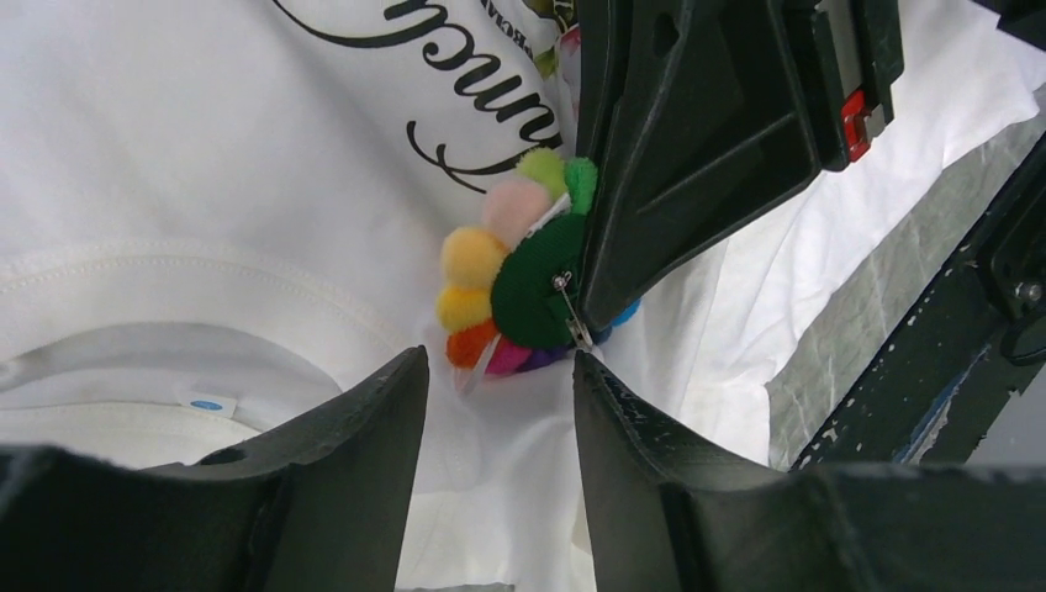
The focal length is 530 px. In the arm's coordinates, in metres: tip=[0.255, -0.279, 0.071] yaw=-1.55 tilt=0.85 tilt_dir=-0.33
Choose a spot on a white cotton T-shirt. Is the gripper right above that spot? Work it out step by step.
White cotton T-shirt: at (248, 165)
Going straight down, the gripper lands at: (494, 358)
Error right in the image ≈ -0.067 m
Error up in the image ≈ 0.057 m
Image right, in the arm's axes = (cos(yaw), sin(yaw)) = (cos(-1.55), sin(-1.55)) = (0.021, -1.000)
Image up, in the arm's axes = (-sin(yaw), cos(yaw)) = (1.000, 0.021)
Move = error right × image right + error up × image up = -0.067 × (0.021, -1.000) + 0.057 × (1.000, 0.021) = (0.056, 0.068) m
New position = tip + move = (0.255, -0.279) + (0.056, 0.068) = (0.311, -0.211) m
Distance to move = √(0.056² + 0.068²) = 0.088 m
Lined up (within 0.02 m)? 0.088 ≥ 0.02, so no
